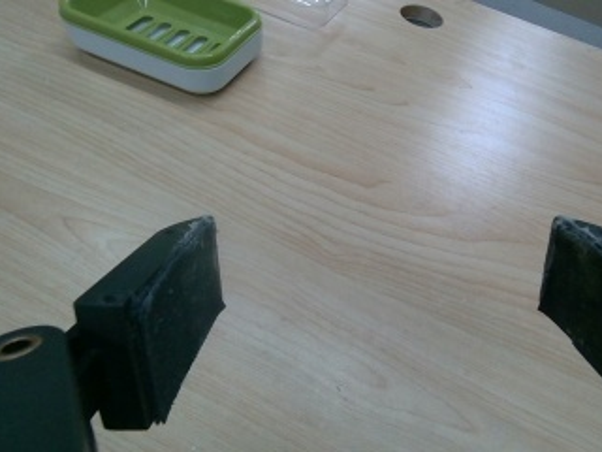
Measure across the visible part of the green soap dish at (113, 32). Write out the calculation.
Physical size ~ 13.6 cm
Opposite edges: (78, 47), (260, 47)
Size in the image = 260 - 78 = 182 px
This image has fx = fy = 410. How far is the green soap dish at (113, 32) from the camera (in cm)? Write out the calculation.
Depth = focal length * physical size / size in the image = 410 * 13.6 / 182 = 30.6 cm
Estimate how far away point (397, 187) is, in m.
0.29
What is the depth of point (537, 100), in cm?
38.9
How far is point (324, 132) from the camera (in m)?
0.31
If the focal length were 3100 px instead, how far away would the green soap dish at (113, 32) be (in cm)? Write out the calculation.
Depth = focal length * physical size / size in the image = 3100 * 13.6 / 182 = 231.6 cm
